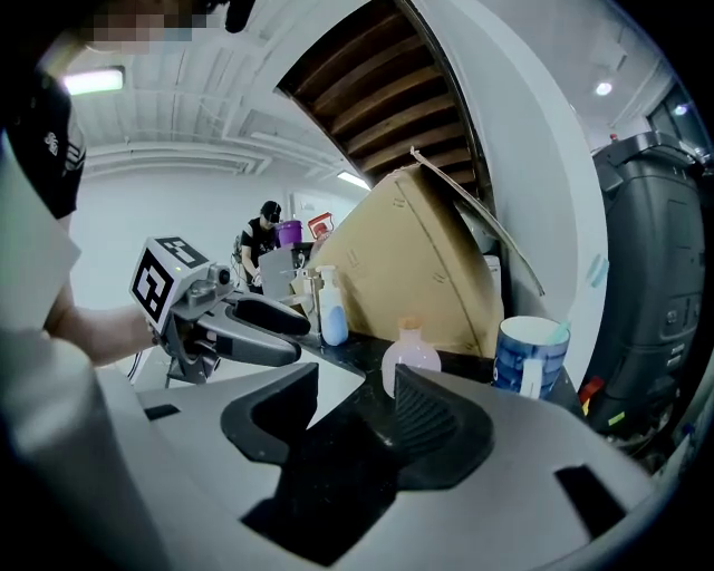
Q: the depth at the spot at column 413, row 228?
1. 22.9 centimeters 2. 44.5 centimeters
A: 1
Q: What is the direct line distance between the spot at column 440, row 339 and the spot at column 305, row 210?
1. 303.2 centimeters 2. 1368.7 centimeters 3. 644.1 centimeters
A: 1
Q: Estimate the distance that separates the spot at column 325, row 400 and the spot at column 345, row 148.
1. 217.5 centimeters 2. 145.3 centimeters
A: 1
Q: Can you tell how far the spot at column 442, row 366 is from the camera?
1. 23.5 centimeters 2. 41.0 centimeters
A: 1
Q: What is the distance between the camera and the spot at column 326, row 294?
1. 52.6 centimeters 2. 79.2 centimeters 3. 34.9 centimeters
A: 3
Q: what's the real distance the spot at column 442, row 366 to the spot at column 326, row 294
1. 55.1 centimeters 2. 119.7 centimeters 3. 259.9 centimeters 4. 25.4 centimeters
A: 4
Q: So how much further back is the spot at column 305, row 210 than the spot at column 345, row 148, then?
1. 169.0 centimeters 2. 115.5 centimeters 3. 247.2 centimeters
A: 2
Q: What's the distance to the spot at column 440, row 339 from the camera position?
1. 56.6 centimeters 2. 27.1 centimeters
A: 2
